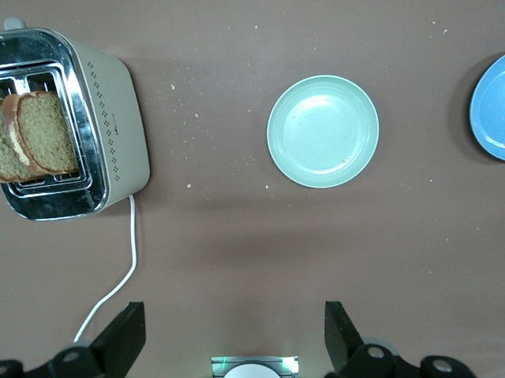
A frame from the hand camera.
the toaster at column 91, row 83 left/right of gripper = left
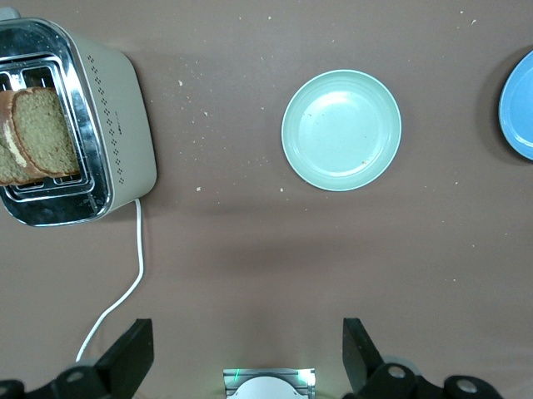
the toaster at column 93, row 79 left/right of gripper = left
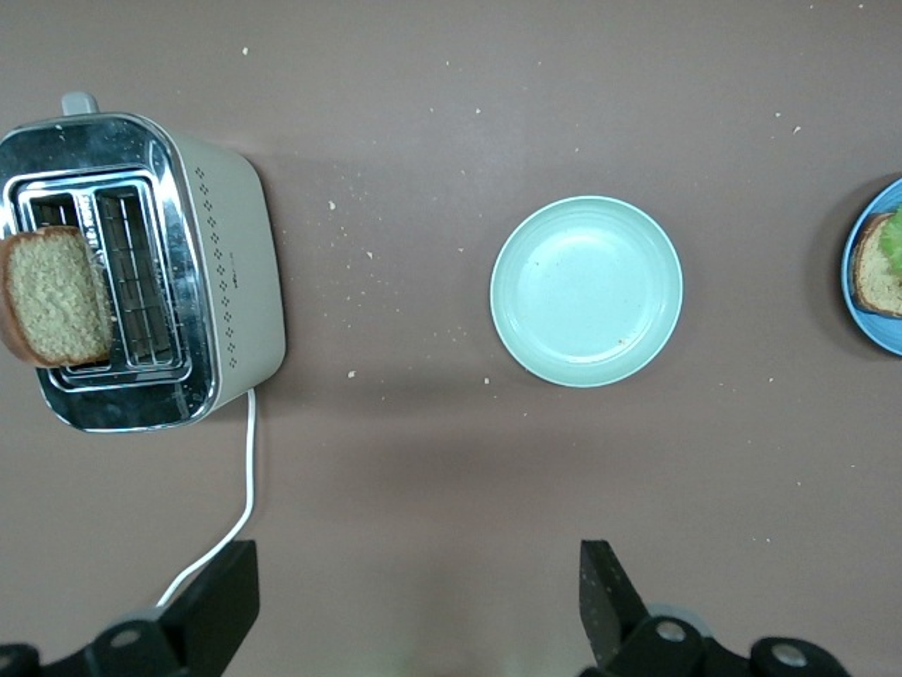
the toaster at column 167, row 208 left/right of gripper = left
